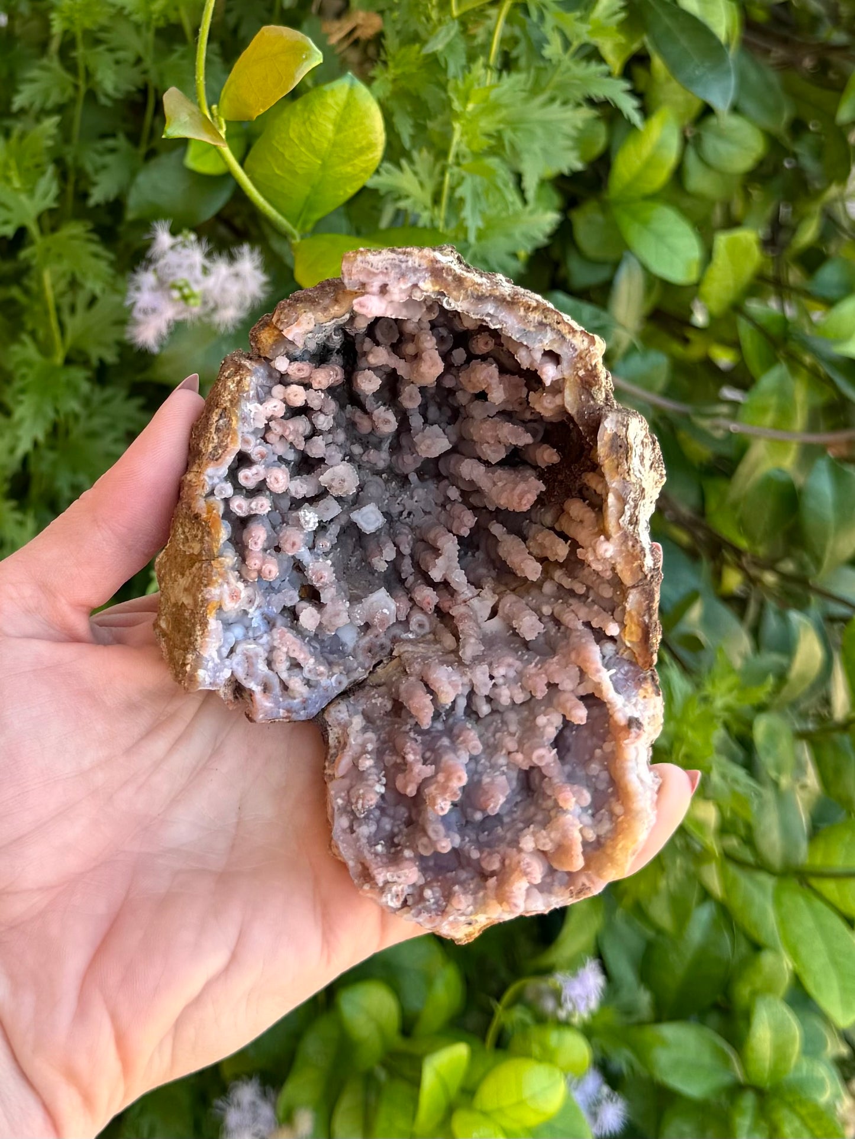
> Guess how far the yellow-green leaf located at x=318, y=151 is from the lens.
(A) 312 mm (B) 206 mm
A
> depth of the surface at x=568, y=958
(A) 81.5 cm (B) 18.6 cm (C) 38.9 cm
C
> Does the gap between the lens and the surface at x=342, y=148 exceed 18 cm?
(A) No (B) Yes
B
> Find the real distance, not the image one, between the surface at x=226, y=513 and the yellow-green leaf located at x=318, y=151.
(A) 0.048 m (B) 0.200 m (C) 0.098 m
C
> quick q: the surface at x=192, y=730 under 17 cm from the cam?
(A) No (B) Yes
A
